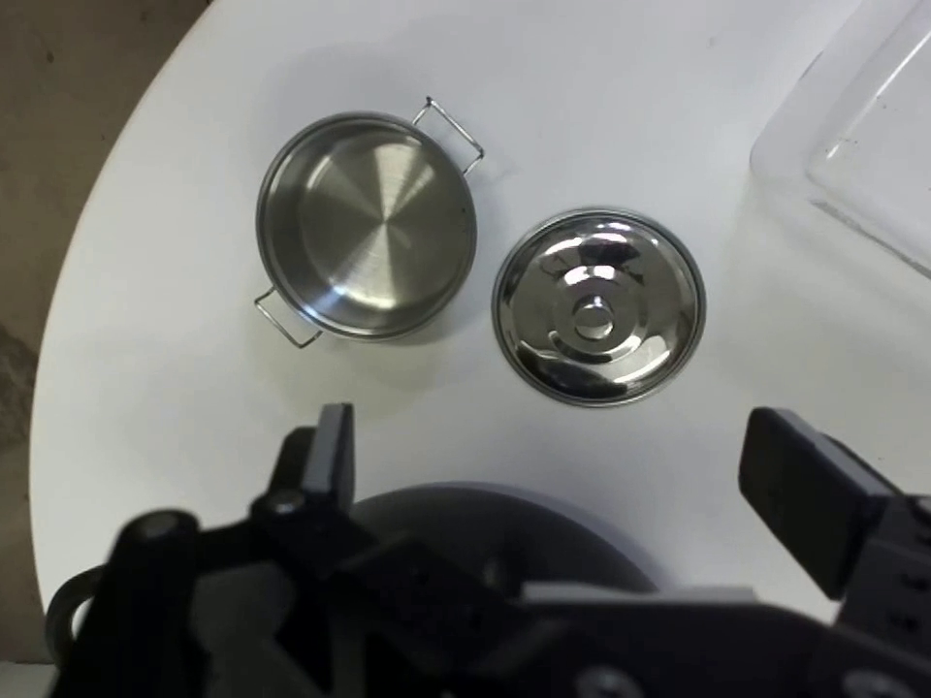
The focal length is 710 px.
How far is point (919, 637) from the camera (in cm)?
8.3
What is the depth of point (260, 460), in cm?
41.0
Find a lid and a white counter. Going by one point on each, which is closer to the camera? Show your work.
Lid: at (598, 292), depth: about 32.5 cm
White counter: at (179, 389), depth: about 40.8 cm
Compare the depths: 32.5 < 40.8
Answer: lid
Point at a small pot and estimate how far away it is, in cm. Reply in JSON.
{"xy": [369, 226], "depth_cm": 34.6}
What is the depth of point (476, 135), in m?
0.322
